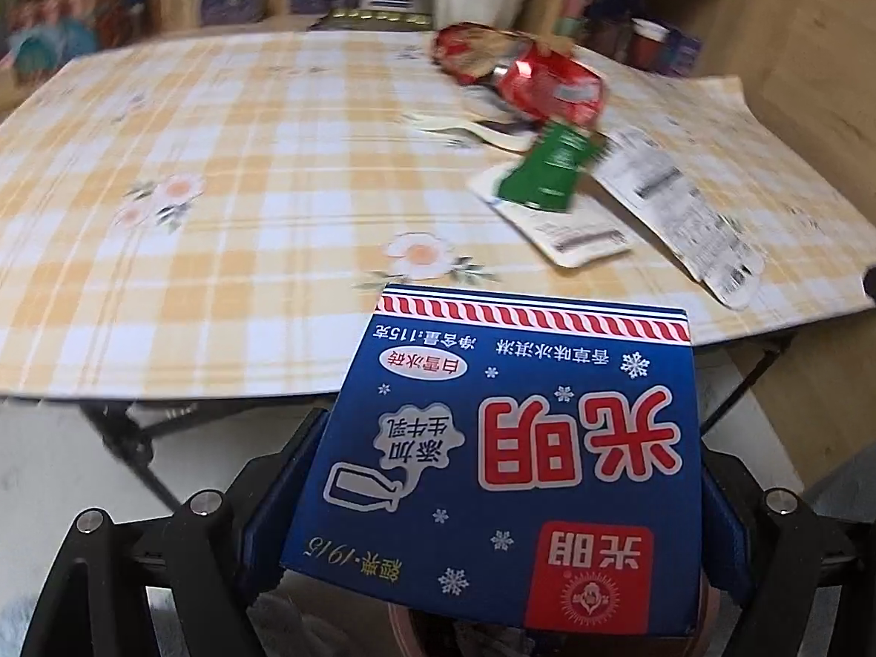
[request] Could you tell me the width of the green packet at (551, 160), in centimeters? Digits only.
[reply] 3.8
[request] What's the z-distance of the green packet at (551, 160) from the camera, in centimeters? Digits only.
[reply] 27.9
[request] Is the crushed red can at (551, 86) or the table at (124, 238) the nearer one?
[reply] table
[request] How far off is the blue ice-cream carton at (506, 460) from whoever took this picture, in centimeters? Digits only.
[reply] 7.9
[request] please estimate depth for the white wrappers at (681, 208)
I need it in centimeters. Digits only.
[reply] 33.3
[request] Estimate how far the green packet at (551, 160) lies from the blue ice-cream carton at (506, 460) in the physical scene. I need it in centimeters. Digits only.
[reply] 23.1
